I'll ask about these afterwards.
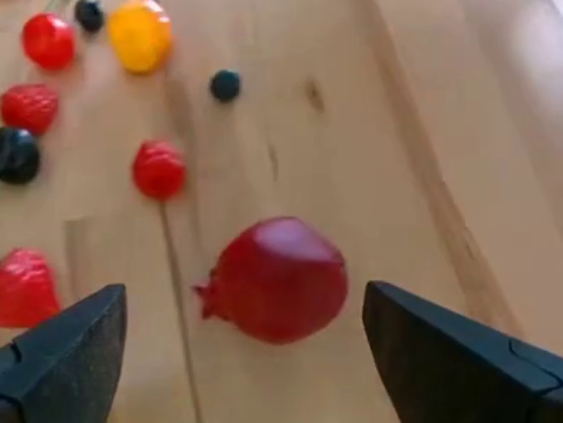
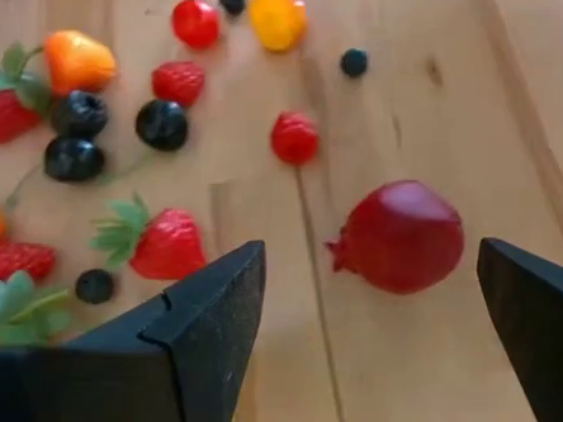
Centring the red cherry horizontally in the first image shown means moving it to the right.
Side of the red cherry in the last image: left.
